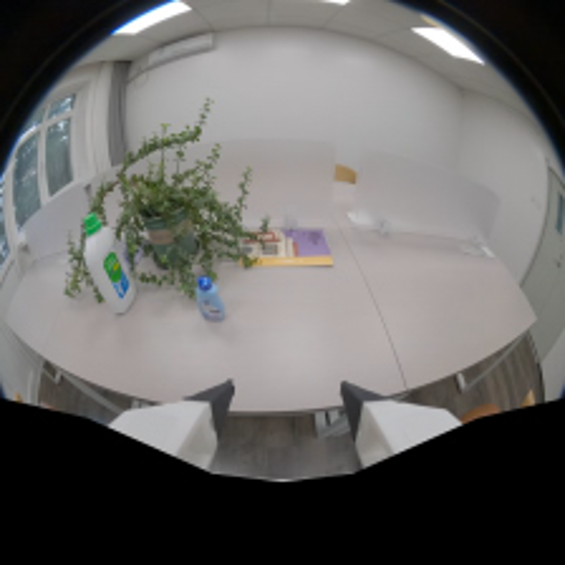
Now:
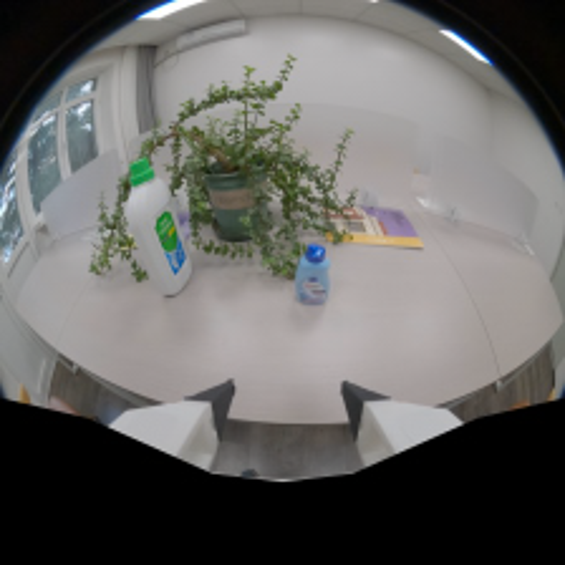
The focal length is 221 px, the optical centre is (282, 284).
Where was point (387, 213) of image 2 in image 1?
[306, 233]
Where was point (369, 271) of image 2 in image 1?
[270, 290]
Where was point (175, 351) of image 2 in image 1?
[121, 355]
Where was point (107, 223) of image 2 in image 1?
[75, 255]
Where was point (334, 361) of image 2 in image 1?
[223, 364]
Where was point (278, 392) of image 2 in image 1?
[182, 384]
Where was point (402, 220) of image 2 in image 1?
[318, 239]
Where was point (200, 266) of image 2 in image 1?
[142, 289]
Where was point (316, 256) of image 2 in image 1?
[204, 285]
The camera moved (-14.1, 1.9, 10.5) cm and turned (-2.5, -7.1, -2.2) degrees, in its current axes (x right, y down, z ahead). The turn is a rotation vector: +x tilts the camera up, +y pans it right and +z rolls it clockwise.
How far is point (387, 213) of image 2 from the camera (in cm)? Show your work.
Same point in image 1: (306, 233)
Lens distortion: too large to triangulate
Depth by eye ≈ 57.8 cm
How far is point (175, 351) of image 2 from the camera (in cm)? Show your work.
Same point in image 1: (121, 355)
Lens distortion: too large to triangulate
Depth by eye ≈ 31.2 cm
